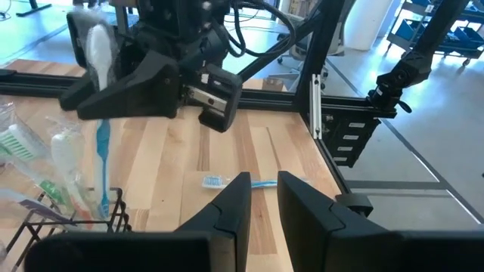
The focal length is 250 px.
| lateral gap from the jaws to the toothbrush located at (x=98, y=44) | 11 cm left. |
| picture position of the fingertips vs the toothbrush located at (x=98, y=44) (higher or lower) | Lower. |
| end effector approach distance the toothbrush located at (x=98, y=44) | 9 cm. |
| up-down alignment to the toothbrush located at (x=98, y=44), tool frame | 6 cm up. |
